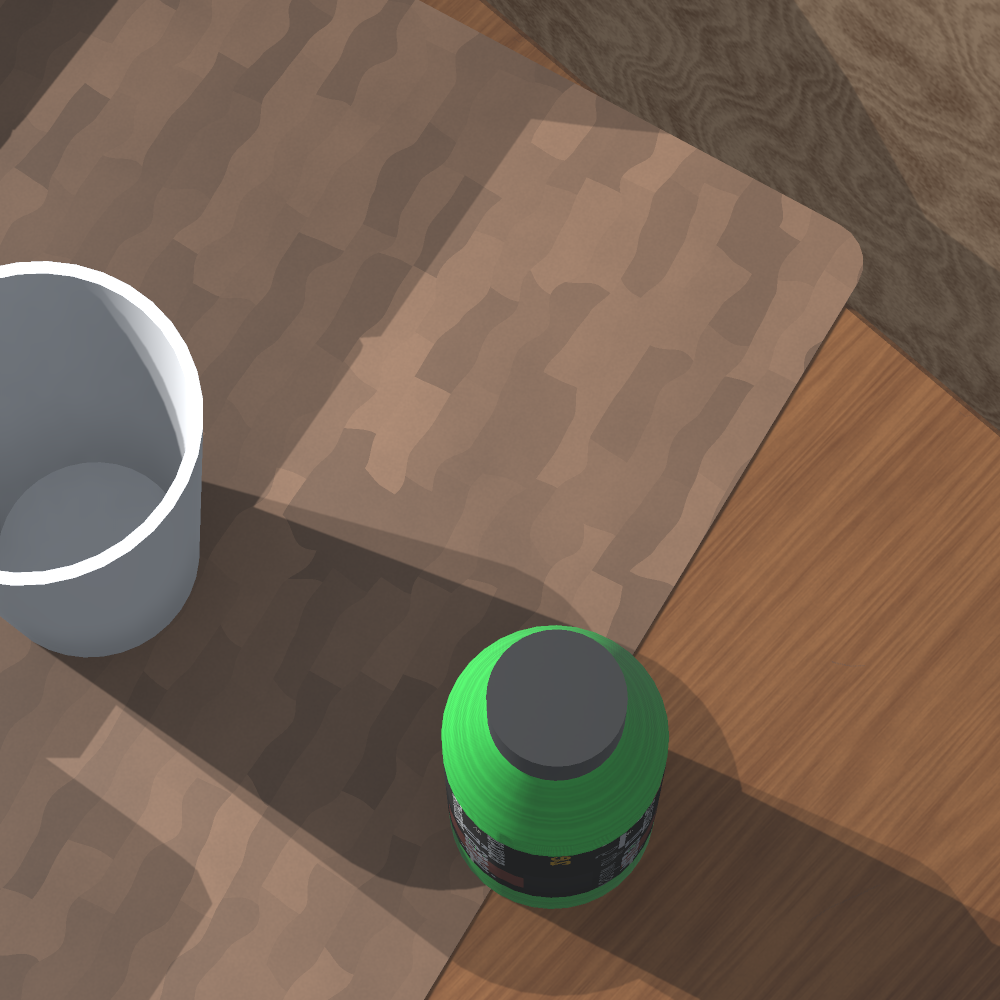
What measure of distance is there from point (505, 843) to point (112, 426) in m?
0.15

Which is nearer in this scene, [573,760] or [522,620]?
[573,760]

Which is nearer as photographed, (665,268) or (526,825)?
(526,825)

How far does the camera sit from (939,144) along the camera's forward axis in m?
1.24

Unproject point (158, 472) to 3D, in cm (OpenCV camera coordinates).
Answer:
(-8.6, -0.7, 71.9)

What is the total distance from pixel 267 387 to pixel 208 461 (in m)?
0.03

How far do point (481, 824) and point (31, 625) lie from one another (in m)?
0.12

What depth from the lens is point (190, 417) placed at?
631mm

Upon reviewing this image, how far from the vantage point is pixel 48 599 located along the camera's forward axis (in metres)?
0.64

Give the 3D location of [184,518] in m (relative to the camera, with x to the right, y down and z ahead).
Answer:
(-0.072, 0.004, 0.648)

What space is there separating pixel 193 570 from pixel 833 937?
0.18m

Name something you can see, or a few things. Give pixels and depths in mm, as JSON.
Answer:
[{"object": "bottle", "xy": [553, 764], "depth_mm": 599}]

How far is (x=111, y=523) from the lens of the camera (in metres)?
0.72

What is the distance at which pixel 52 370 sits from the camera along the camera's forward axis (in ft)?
2.24

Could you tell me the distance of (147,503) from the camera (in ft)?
2.38

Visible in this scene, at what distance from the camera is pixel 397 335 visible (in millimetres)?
744

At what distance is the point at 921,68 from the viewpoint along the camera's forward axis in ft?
3.94
